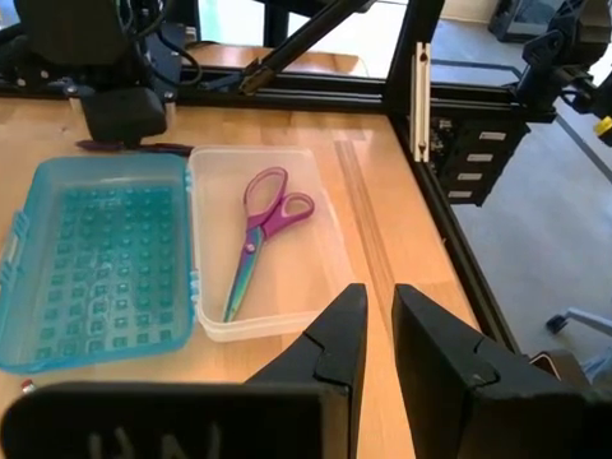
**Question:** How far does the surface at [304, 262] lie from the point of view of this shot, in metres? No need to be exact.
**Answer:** That's 0.41 metres.

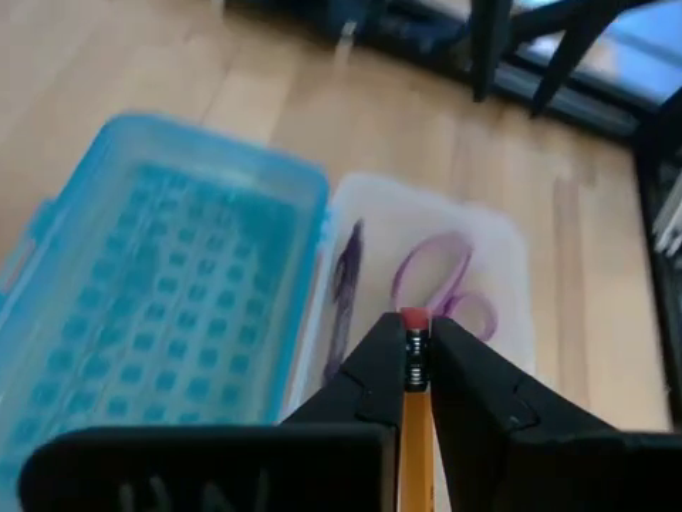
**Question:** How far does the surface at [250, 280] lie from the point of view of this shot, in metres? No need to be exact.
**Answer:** That's 0.28 metres.

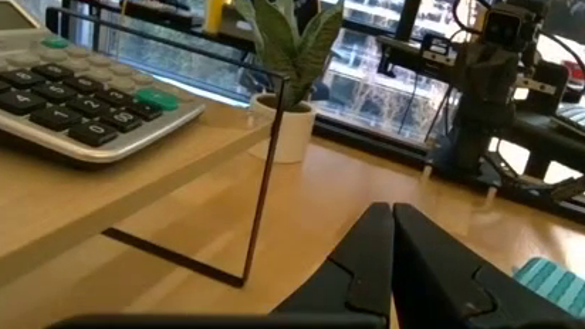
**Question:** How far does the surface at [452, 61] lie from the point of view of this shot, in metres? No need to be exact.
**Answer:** That's 0.60 metres.

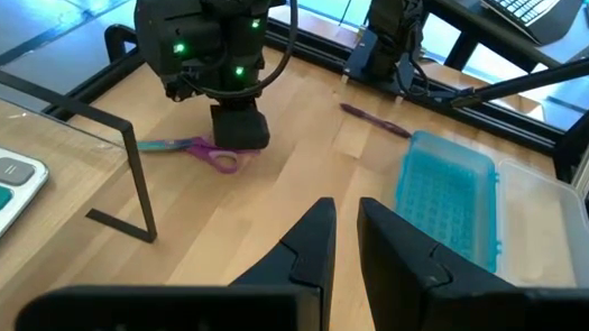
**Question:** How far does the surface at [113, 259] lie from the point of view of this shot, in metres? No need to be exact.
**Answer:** That's 0.39 metres.

